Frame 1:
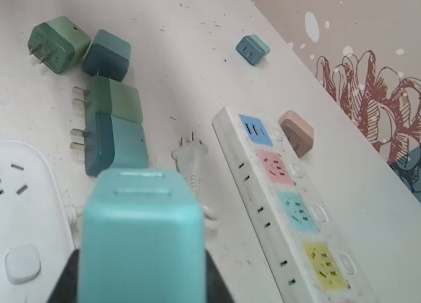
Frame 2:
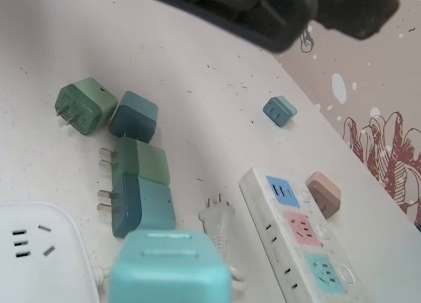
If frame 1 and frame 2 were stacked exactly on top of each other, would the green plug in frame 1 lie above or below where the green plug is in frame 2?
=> above
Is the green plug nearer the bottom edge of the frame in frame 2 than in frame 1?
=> yes
